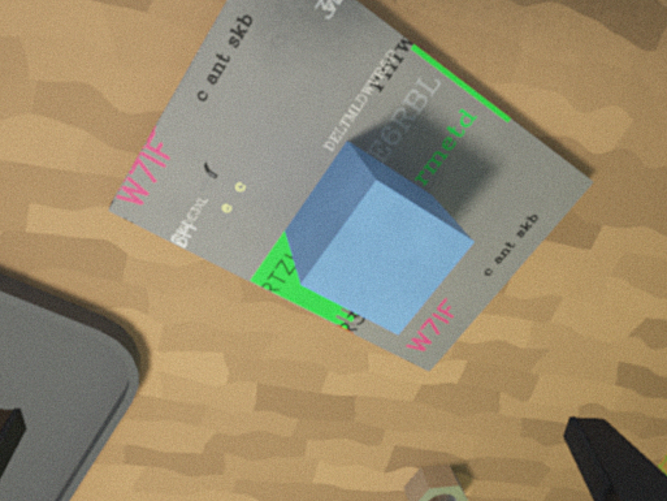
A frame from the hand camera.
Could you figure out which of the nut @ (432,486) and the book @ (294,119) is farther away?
the nut
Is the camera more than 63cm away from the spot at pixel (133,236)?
nope
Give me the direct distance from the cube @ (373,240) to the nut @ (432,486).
20.1cm
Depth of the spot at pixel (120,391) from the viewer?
30.5cm
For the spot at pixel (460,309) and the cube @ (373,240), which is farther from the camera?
the spot at pixel (460,309)
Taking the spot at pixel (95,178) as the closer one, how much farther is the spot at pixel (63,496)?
5.8cm
